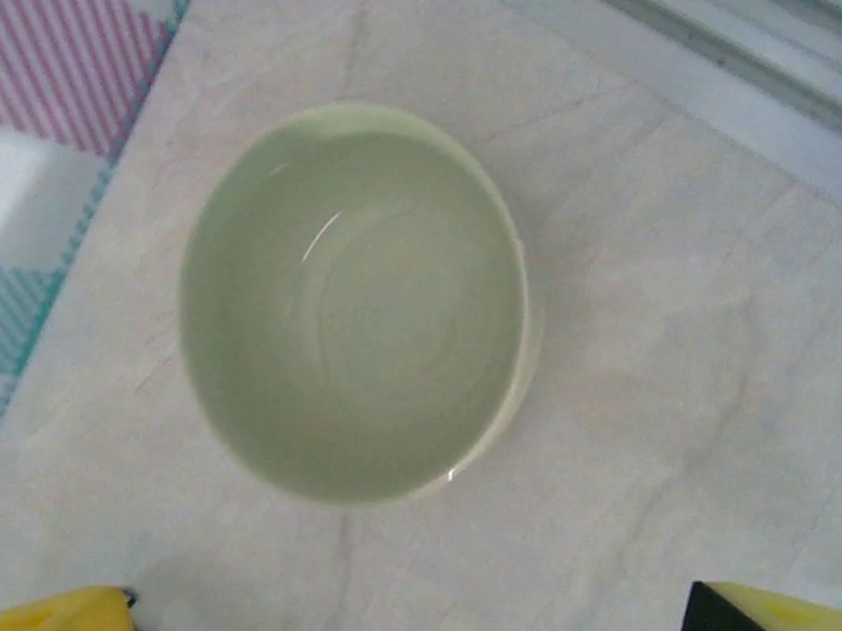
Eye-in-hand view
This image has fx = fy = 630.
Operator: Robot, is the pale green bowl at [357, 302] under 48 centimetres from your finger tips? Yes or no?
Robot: Yes
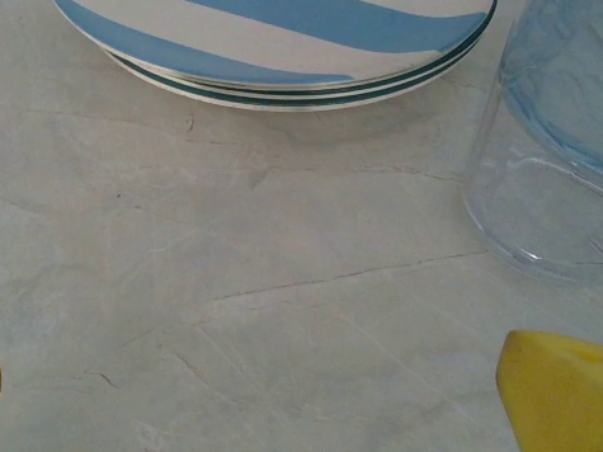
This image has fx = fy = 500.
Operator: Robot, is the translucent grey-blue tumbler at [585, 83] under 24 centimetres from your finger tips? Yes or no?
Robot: Yes
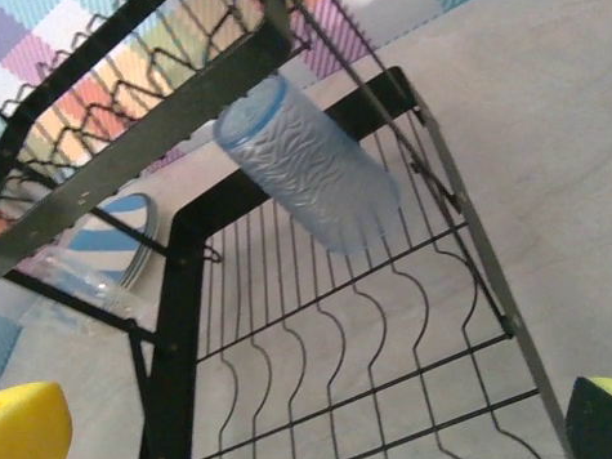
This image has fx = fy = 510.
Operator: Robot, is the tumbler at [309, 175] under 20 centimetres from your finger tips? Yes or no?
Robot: No
